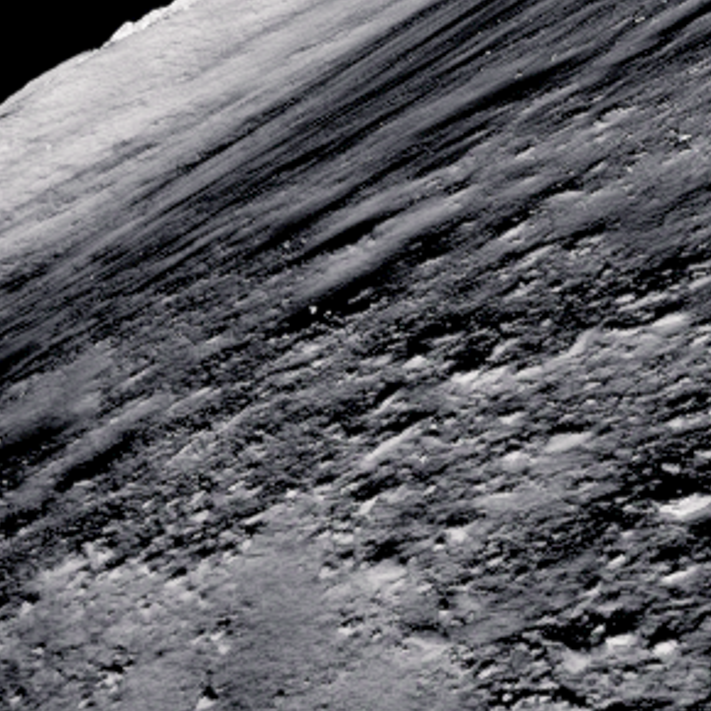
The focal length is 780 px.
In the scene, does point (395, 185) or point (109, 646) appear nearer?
point (109, 646)

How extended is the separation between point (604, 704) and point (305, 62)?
4567 centimetres

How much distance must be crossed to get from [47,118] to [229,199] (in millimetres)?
68918

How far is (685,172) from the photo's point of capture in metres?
2.89

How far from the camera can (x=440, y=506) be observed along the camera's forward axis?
1968 mm

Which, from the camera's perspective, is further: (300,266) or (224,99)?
(224,99)

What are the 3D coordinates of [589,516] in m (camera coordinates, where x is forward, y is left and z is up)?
(1.70, -0.44, -0.30)

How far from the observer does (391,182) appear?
5.28 m

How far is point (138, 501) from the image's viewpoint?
291 cm

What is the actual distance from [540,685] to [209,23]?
80559mm

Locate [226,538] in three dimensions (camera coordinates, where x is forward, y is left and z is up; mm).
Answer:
(2343, 396, -529)

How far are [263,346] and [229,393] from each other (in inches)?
15.1

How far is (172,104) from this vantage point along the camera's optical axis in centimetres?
5403

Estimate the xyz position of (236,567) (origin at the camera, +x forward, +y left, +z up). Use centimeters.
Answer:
(218, 34, -57)

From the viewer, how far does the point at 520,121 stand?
4791 millimetres

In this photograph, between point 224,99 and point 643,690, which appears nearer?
point 643,690

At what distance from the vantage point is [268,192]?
8.28 meters

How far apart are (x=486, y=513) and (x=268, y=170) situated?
29.8 ft

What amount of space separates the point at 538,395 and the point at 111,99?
70.6 metres

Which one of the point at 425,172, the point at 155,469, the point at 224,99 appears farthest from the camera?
the point at 224,99

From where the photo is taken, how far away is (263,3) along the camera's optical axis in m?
71.6

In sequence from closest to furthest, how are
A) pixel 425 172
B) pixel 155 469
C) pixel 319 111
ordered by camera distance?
1. pixel 155 469
2. pixel 425 172
3. pixel 319 111

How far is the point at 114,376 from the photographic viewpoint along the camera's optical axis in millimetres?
4791
